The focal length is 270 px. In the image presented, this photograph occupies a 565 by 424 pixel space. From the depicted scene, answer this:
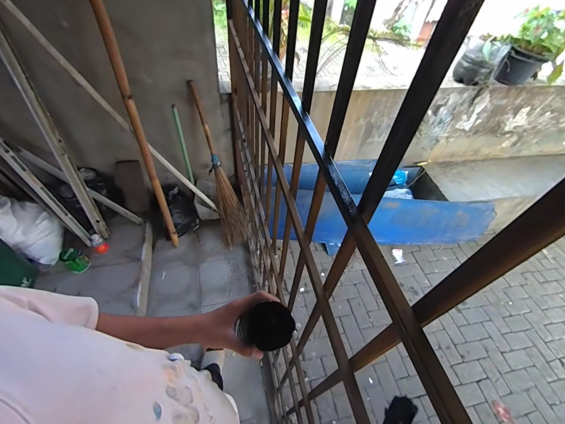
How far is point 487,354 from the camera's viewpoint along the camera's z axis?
5.576ft

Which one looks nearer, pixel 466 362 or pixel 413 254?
pixel 466 362

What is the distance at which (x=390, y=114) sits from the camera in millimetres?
1813

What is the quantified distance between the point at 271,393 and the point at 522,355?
1665mm

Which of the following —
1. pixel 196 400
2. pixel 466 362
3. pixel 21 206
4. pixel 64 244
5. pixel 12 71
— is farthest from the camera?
pixel 466 362

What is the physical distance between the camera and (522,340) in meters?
1.803

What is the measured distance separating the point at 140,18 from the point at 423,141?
1952 millimetres

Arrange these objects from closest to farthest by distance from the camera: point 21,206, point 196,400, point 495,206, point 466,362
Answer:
point 196,400 < point 21,206 < point 466,362 < point 495,206

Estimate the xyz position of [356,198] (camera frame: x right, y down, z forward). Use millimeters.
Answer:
(554, -98, 1989)

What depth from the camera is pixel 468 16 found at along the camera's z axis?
15.6cm

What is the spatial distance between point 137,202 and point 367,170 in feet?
5.545

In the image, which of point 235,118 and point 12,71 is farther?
point 235,118

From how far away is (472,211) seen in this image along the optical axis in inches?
81.61

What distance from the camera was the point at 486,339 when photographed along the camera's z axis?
1.756 meters

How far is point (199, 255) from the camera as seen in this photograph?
67.76 inches

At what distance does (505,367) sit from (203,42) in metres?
2.563

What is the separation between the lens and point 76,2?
108.0 centimetres

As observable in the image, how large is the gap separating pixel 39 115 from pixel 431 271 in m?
2.545

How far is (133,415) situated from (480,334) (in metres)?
2.197

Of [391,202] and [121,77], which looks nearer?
[121,77]

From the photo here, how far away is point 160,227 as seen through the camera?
174.5 centimetres

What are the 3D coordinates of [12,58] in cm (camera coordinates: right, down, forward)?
(-107.7, -61.1, 106.4)

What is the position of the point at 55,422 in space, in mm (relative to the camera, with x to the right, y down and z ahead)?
(-175, 161, 205)
